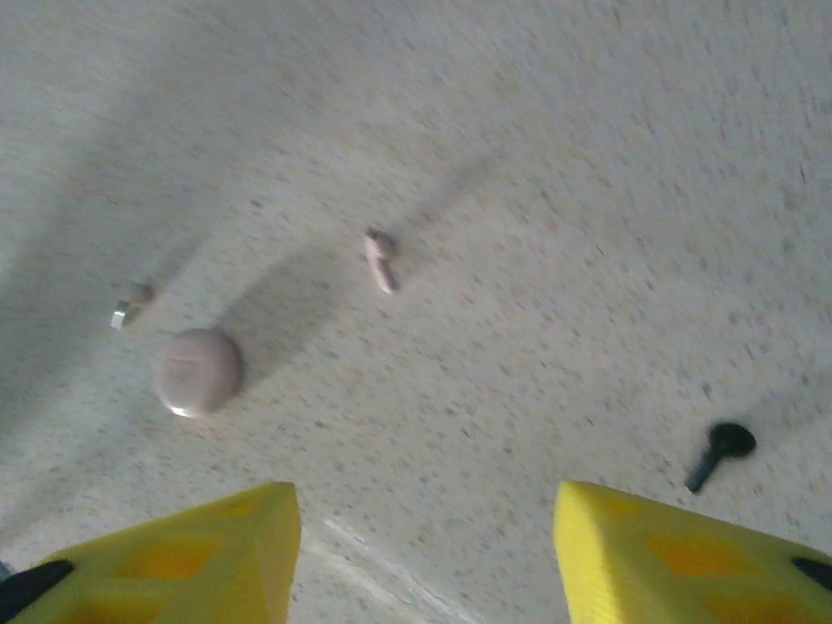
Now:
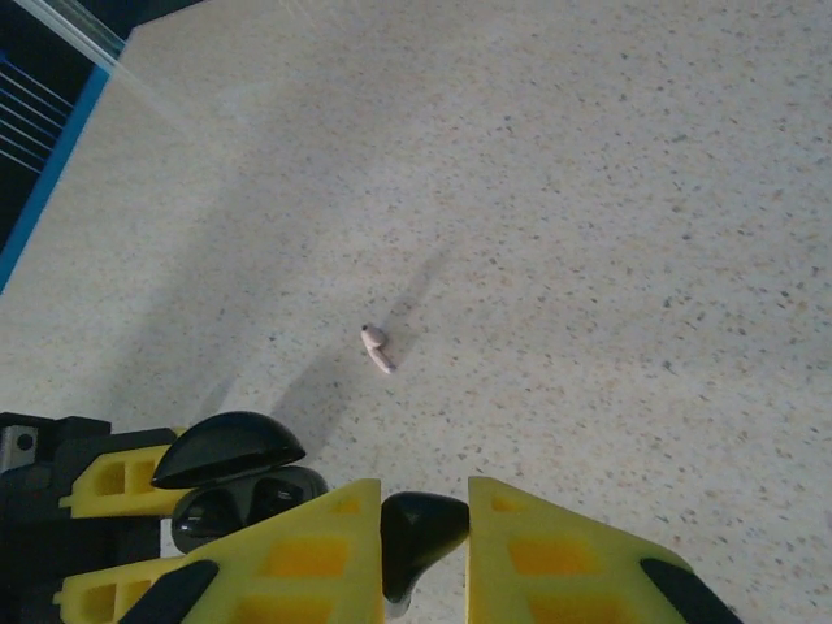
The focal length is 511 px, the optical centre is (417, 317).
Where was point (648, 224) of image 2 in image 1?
[747, 212]
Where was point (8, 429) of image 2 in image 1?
out of view
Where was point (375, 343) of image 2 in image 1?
[379, 254]
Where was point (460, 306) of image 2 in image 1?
[491, 238]
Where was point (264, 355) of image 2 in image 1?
[244, 221]
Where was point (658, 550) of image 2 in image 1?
on the gripper
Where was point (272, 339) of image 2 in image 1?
[256, 205]
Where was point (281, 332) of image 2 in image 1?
[268, 198]
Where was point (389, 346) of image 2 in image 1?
[395, 260]
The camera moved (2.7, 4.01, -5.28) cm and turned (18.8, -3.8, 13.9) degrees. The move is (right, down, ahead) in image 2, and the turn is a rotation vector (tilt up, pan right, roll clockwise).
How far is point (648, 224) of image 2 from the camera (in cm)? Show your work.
In image 1: (747, 212)
Lens distortion: small
Corrected for the turn = (747, 212) rotated by (-18.8, 3.8, -13.9) degrees = (768, 298)
Shift in x = 768 − 648 = 120 px
Pixels from centre = 768 − 417 = 351 px
Depth = (focal length × move right − pixels from centre × move ahead) ÷ shift = (511 × 2.7 − 351 × (-5.28)) ÷ 120 = (1379.7 − (-1853.28)) ÷ 120 = 3232.98 ÷ 120 = 26.9 cm
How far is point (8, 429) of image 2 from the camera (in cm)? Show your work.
In image 1: out of view, so can't triangulate
Estimated depth ≈ 18.2 cm
